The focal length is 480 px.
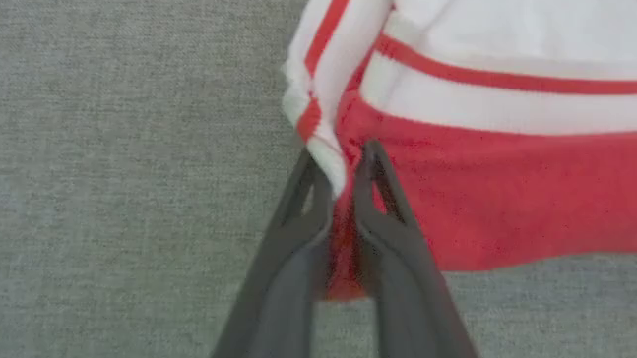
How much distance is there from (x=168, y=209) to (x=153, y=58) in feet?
0.16

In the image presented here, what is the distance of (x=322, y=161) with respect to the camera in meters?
0.10

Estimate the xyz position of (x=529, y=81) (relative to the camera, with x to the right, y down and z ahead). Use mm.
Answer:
(61, -29, 137)

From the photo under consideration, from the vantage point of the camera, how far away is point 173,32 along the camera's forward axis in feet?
0.49

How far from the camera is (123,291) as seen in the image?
5.36 inches

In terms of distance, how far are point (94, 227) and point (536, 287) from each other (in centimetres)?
12.6

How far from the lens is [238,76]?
0.487 ft

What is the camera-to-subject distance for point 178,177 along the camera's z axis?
0.14 meters

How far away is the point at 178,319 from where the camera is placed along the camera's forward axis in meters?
0.14

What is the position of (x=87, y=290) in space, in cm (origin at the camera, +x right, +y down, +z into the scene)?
(-6.3, 3.0, 13.6)

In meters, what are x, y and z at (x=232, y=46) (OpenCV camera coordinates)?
(-0.028, -0.042, 0.150)

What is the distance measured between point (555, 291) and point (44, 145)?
15.5 cm

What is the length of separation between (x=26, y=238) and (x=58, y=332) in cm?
2.8

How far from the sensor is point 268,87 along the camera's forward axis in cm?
14.8

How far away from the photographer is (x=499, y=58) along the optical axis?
13.9 cm

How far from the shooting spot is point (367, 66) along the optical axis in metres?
0.14
